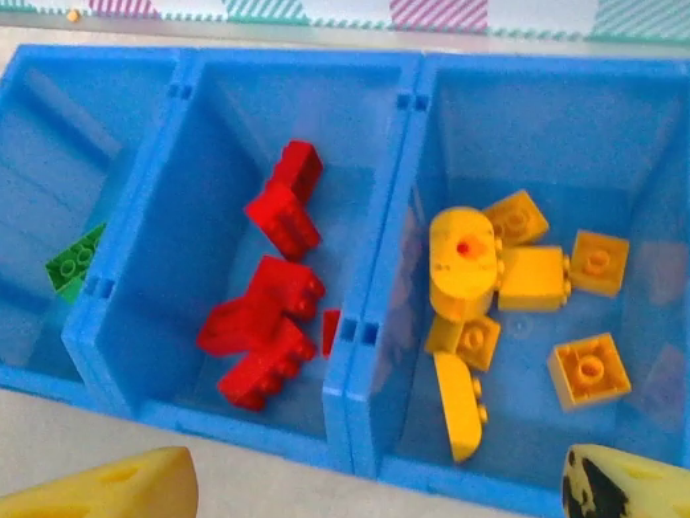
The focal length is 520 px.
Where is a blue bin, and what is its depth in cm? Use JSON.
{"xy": [607, 139], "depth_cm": 32.1}
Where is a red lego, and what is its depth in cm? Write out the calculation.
Position in the image: (260, 375)
Edge pixels: (232, 403), (302, 332)
Size in pixels = √((302 - 232)² + (403 - 332)²) = 100 px
Physical size ≈ 6.2 cm
Distance = focal length × physical size / size in pixels = 520 × 6.2 / 100 = 32.2 cm
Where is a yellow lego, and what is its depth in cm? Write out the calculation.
Position in the image: (586, 367)
Edge pixels: (578, 340), (597, 401)
Size in pixels = √((597 - 578)² + (401 - 340)²) = 64 px
Physical size ≈ 3.4 cm
Distance = focal length × physical size / size in pixels = 520 × 3.4 / 64 = 27.6 cm
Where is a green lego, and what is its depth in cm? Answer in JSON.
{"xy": [68, 268], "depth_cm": 41.3}
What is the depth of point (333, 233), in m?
0.397
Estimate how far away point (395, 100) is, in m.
0.297
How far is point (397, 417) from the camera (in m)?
0.312
